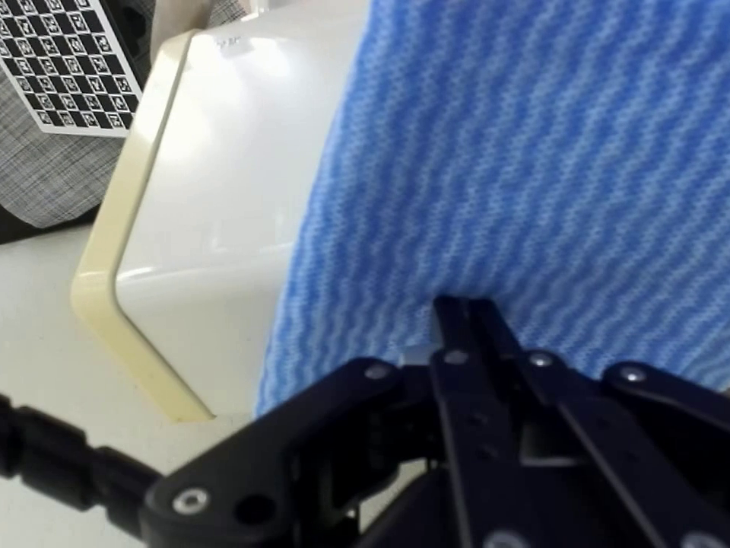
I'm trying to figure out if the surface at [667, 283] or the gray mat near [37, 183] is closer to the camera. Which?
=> The surface at [667, 283]
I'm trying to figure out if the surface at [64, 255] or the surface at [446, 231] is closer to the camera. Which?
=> The surface at [446, 231]
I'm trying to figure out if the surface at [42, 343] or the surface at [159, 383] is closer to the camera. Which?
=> The surface at [159, 383]
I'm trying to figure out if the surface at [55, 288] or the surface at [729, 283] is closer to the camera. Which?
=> The surface at [729, 283]
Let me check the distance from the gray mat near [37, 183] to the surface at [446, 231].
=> 0.727 m
